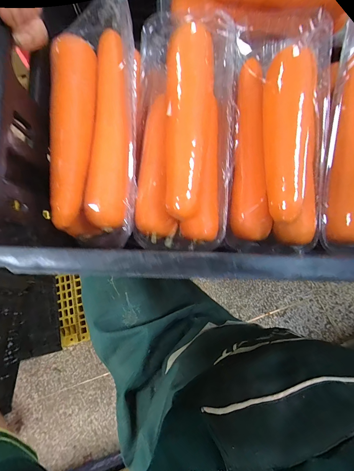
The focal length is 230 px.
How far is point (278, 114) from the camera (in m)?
0.202
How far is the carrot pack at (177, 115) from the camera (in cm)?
21.9
